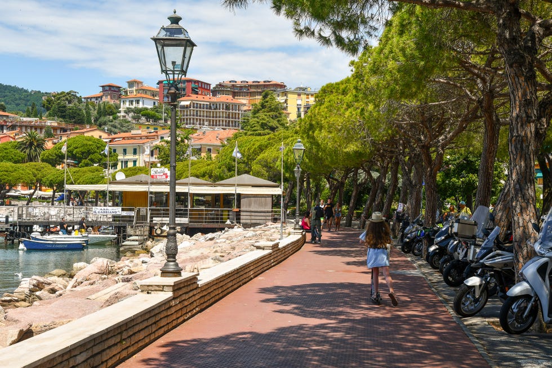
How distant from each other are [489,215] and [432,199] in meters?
10.5

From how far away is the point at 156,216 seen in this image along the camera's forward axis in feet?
156

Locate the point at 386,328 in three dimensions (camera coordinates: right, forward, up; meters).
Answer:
(1.50, 8.62, -1.98)

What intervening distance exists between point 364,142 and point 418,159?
2537 millimetres

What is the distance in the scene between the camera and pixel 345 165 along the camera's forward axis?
110 feet

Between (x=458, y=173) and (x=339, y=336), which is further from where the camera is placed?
(x=458, y=173)

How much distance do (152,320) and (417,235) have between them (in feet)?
46.8

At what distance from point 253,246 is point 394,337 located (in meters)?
13.3

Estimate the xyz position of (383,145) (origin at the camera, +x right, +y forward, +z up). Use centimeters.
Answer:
(512, 3019, 186)

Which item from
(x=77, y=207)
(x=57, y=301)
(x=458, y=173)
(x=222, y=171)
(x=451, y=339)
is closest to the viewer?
(x=451, y=339)

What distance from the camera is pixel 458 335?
326 inches

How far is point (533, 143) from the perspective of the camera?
334 inches

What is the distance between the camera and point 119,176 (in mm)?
54812

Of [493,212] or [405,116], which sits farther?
[405,116]

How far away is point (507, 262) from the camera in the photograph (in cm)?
940

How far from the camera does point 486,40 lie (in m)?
13.8

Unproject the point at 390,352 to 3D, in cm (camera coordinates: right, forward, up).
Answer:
(132, 729, -194)

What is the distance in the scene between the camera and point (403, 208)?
1152 inches

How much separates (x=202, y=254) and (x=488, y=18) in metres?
13.7

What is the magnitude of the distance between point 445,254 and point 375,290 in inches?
216

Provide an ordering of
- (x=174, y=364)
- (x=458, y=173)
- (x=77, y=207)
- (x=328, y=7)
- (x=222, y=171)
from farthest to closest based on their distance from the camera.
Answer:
(x=222, y=171)
(x=77, y=207)
(x=458, y=173)
(x=328, y=7)
(x=174, y=364)

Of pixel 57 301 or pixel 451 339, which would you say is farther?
pixel 57 301

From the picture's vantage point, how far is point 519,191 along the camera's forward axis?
27.9ft
